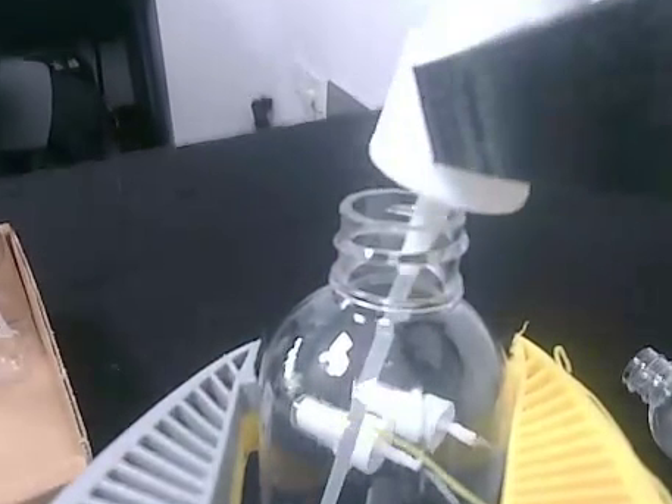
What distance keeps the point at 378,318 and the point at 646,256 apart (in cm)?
34.5

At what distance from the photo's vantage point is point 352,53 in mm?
1324

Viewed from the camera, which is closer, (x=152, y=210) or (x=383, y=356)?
(x=383, y=356)

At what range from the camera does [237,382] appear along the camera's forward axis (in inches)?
4.48

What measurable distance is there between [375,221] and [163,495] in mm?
48

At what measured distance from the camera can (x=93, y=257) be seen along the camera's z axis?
1.297ft

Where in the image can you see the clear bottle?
[400, 256]

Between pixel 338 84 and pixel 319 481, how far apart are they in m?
1.367

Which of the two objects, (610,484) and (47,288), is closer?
(610,484)

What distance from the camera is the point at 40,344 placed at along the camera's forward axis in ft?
1.025

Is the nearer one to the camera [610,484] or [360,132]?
[610,484]

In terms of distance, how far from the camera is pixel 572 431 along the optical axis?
0.322 ft

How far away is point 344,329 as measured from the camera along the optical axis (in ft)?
0.348

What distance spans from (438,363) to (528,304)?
0.271m

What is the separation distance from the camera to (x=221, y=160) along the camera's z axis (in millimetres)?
505

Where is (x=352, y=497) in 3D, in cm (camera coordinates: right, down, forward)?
(0.2, 3.7, 10.2)

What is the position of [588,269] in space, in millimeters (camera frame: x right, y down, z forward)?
(148, 10, 386)

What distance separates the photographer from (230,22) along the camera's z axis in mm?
1598
